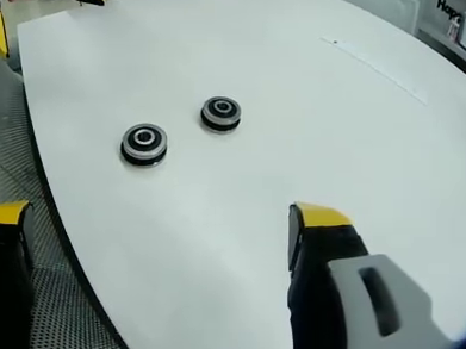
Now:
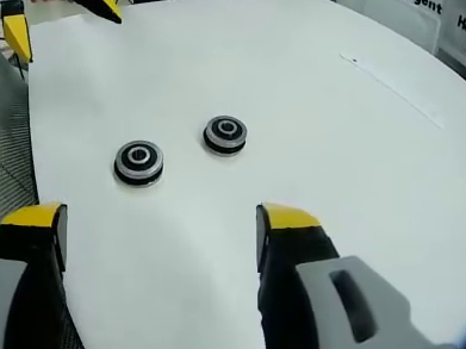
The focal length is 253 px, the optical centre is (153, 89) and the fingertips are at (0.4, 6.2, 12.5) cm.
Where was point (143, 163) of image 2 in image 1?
[149, 144]
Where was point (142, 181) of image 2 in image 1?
[148, 161]
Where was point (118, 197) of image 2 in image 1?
[127, 178]
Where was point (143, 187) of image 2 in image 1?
[150, 167]
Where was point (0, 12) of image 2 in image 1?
out of view
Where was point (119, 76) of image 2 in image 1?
[113, 65]
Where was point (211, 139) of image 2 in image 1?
[208, 118]
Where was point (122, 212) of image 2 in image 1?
[132, 193]
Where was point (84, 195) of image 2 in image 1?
[93, 180]
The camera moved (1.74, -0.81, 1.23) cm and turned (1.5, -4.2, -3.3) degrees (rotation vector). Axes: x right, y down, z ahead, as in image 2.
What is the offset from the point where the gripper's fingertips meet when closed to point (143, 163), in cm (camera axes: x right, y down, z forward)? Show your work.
Match in image 1: (149, 144)
Lens distortion: small
Without the rotation = (149, 144) rotated by (-1.5, 4.2, 3.3) degrees = (164, 151)
Shift in x = 164 - 143 = 21 px
Pixels from centre = 164 - 153 = 11 px
Depth = (focal length × move right - pixels from centre × move ahead) / shift = (253 × 1.74 - 11 × 1.23) / 21 = (440.22 - 13.53) / 21 = 426.69 / 21 = 20.3 cm
Right of the camera ≈ -0.8 cm
Down from the camera ≈ 6.1 cm
From the fingertips = (right, down, depth) - fingertips = (-0.8, 6.1, 20.3) - (0.4, 6.2, 12.5) = (-1.2, -0.1, 7.8) cm
Is that point where the fingertips would close? no
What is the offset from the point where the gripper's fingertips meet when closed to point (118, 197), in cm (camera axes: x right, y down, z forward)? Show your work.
Match in image 1: (127, 178)
Lens distortion: small
Without the rotation = (127, 178) rotated by (-1.5, 4.2, 3.3) degrees = (140, 184)
Shift in x = 140 - 118 = 22 px
Pixels from centre = 140 - 153 = -13 px
Depth = (focal length × move right - pixels from centre × move ahead) / shift = (253 × 1.74 - (-13) × 1.23) / 22 = (440.22 - (-15.99)) / 22 = 456.21 / 22 = 20.7 cm
Right of the camera ≈ -3.0 cm
Down from the camera ≈ 9.5 cm
From the fingertips = (right, down, depth) - fingertips = (-3.0, 9.5, 20.7) - (0.4, 6.2, 12.5) = (-3.4, 3.3, 8.2) cm
Is that point where the fingertips would close? no
